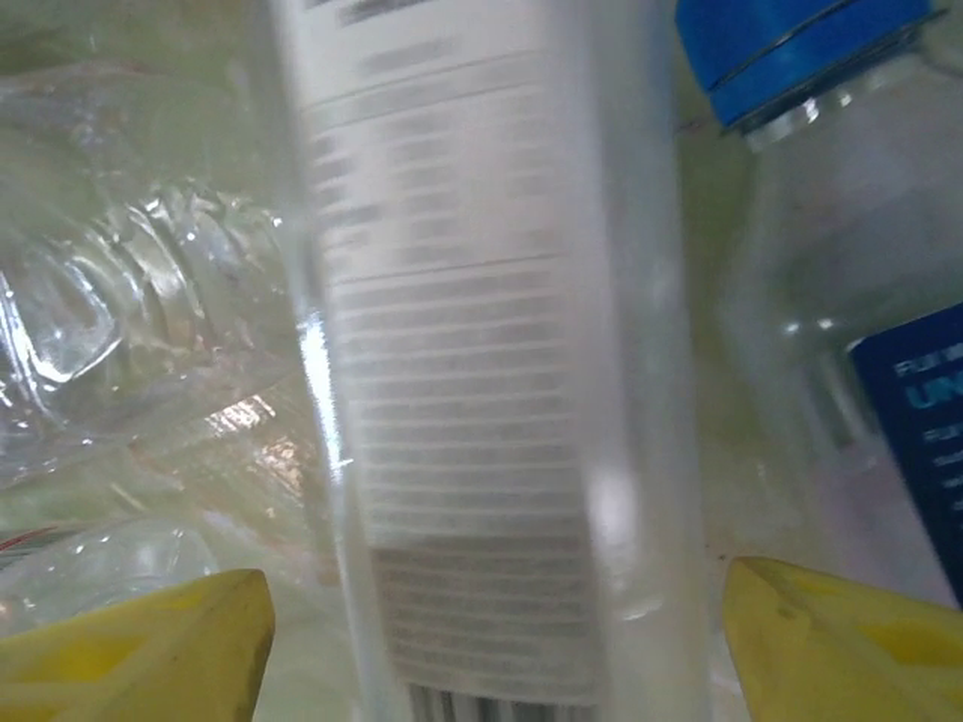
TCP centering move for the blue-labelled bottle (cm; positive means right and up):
[+7.1, +3.3]
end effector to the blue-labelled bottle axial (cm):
4.4
